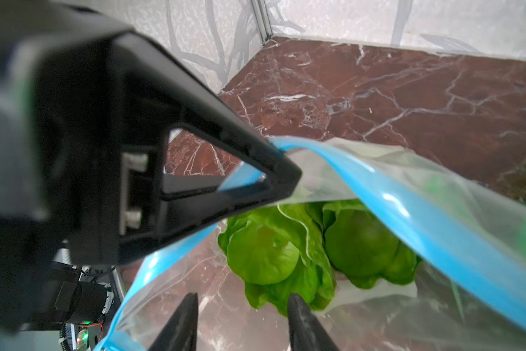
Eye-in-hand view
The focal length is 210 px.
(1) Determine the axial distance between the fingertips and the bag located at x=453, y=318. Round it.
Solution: 0.07 metres
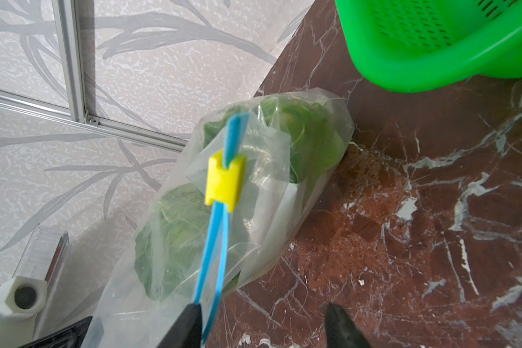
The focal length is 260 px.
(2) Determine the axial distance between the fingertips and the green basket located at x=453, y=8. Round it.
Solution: 0.18 metres
